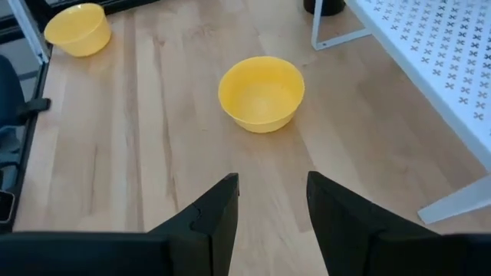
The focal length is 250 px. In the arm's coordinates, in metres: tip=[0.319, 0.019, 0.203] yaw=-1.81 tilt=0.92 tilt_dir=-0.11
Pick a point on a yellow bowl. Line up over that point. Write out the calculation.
Yellow bowl: pixel (261, 89)
Spot straight below the gripper: (287, 248)
Offset right in the image ≈ -0.020 m
Offset up in the image ≈ 0.231 m
Image right, in the arm's axes = (cos(yaw), sin(yaw)) = (cos(-1.81), sin(-1.81)) = (-0.237, -0.972)
Image up, in the arm's axes = (-sin(yaw), cos(yaw)) = (0.972, -0.237)
Move = offset right × image right + offset up × image up = -0.020 × (-0.237, -0.972) + 0.231 × (0.972, -0.237) = (0.229, -0.035) m
New position = tip + move = (0.319, 0.019) + (0.229, -0.035) = (0.548, -0.016) m
Length of the move = √(0.229² + (-0.035)²) = 0.232 m
Already lined up (within 0.02 m)? 0.232 ≥ 0.02, so no
